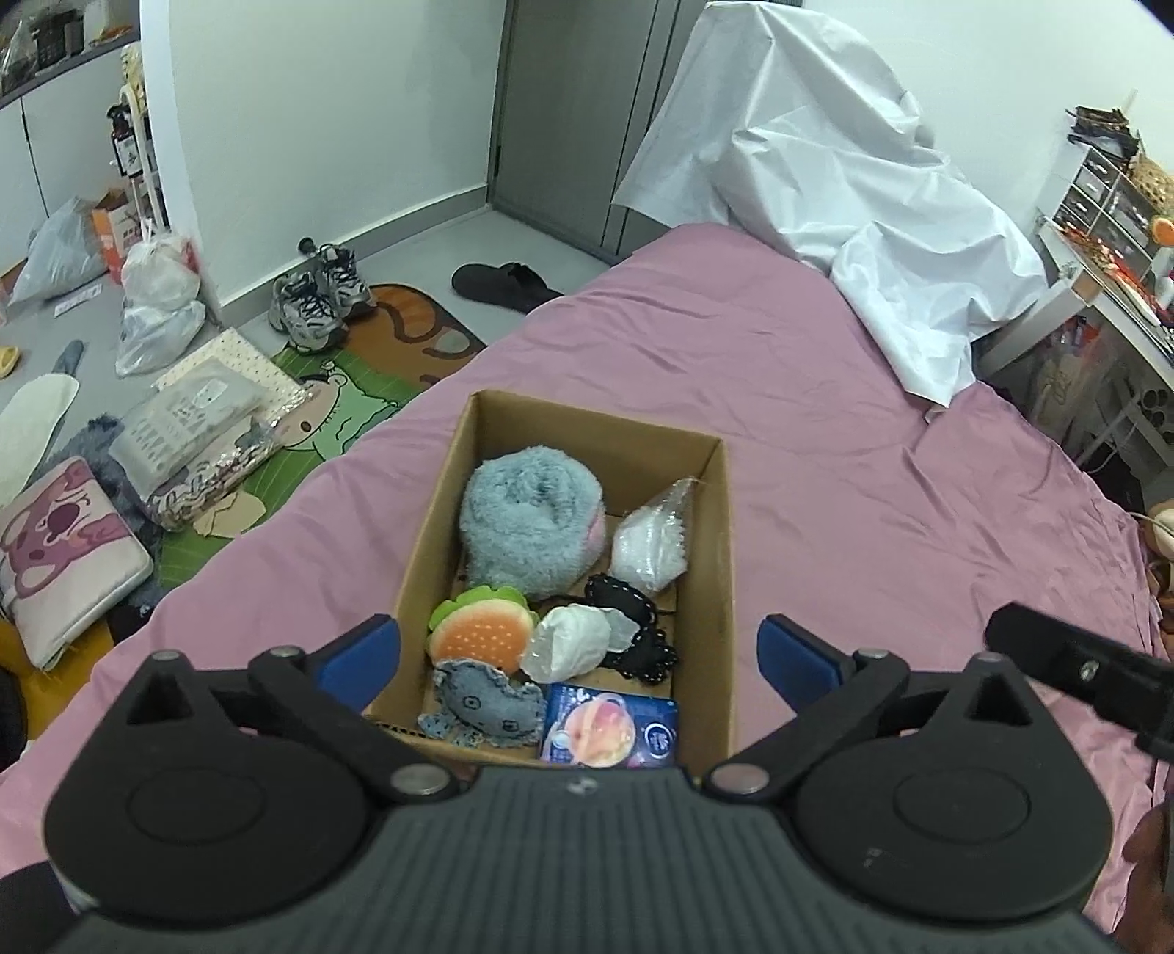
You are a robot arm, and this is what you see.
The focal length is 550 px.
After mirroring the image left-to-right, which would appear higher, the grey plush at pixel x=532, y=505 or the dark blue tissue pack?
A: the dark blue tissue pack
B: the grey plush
B: the grey plush
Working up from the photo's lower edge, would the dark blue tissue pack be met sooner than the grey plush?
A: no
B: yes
B: yes
